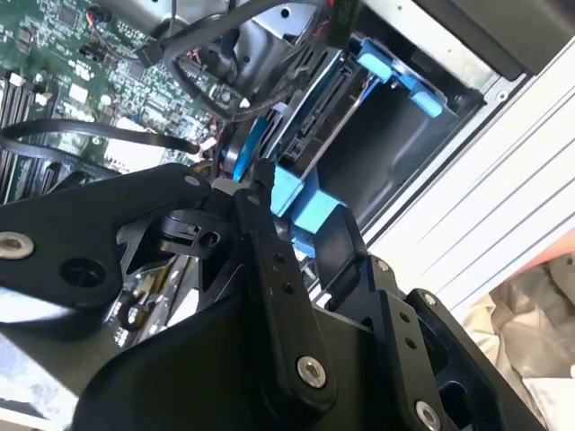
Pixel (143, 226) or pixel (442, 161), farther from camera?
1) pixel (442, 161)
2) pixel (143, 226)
1
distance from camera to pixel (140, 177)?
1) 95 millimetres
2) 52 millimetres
1
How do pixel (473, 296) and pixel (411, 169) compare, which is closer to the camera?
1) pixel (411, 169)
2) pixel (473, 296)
1
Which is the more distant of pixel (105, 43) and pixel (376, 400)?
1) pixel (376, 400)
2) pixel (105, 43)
2
